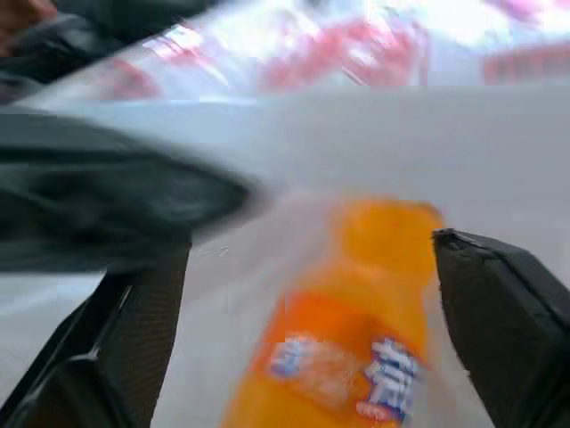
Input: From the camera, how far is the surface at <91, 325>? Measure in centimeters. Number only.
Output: 6.0
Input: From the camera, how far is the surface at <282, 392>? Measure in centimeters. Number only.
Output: 12.3
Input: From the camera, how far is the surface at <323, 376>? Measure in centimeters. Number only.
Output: 12.1
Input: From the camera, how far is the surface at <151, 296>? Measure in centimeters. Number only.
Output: 7.0
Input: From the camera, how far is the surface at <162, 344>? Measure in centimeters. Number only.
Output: 7.5
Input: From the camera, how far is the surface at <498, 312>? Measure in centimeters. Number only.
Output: 7.0
